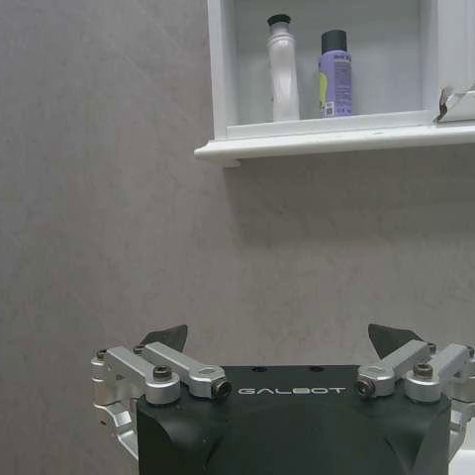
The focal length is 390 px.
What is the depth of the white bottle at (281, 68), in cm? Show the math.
Real size ≈ 3.2 cm
Edges: (270, 69), (294, 67)
Size in the image = √((294 - 270)² + (69 - 67)²) = 24 px
Depth = focal length × real size / size in the image = 390 × 3.2 / 24 = 52.0 cm
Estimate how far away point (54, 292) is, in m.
0.659
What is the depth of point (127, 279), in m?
0.636
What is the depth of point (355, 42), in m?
0.546
